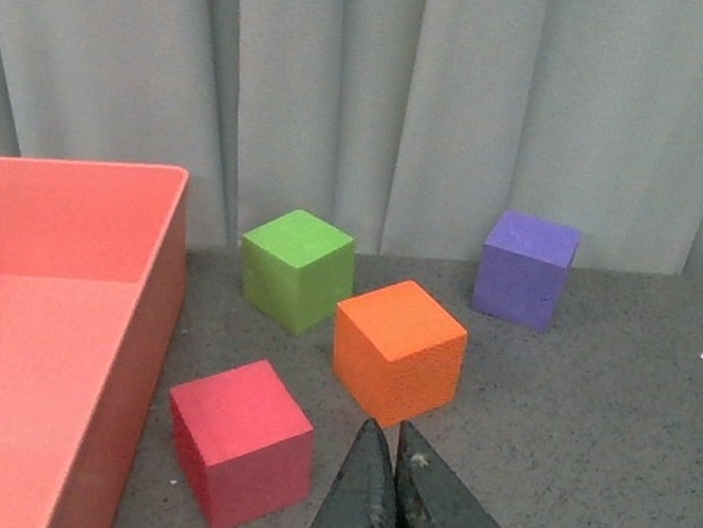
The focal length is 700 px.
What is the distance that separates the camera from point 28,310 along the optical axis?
518 millimetres

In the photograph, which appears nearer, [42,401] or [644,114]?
[42,401]

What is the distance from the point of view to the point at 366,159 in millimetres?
598

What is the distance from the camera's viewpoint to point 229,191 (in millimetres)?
607

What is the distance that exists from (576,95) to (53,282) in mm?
440

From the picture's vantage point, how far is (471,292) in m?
0.593

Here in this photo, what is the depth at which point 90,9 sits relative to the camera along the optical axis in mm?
520

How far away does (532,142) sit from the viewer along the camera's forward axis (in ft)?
1.934

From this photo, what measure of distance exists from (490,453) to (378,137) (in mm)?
278

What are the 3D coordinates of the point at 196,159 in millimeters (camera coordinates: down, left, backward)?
(-86, 128, -579)

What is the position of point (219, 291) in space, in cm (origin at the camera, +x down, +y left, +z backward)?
(2.3, 10.9, -57.2)

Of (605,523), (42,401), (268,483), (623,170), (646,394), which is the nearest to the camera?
(268,483)

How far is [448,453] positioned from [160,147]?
337 mm

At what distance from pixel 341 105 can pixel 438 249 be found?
0.151 meters

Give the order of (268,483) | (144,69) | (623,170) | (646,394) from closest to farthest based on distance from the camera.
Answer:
(268,483) < (646,394) < (144,69) < (623,170)

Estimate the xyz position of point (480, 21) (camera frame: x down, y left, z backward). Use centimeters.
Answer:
(-17.2, -9.1, -51.6)

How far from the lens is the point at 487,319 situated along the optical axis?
564mm

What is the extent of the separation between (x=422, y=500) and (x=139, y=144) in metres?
0.543

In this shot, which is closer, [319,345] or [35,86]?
[319,345]

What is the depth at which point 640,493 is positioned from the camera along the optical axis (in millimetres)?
419

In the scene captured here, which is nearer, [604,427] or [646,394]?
[604,427]

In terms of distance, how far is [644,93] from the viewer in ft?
1.817

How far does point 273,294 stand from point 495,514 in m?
0.227
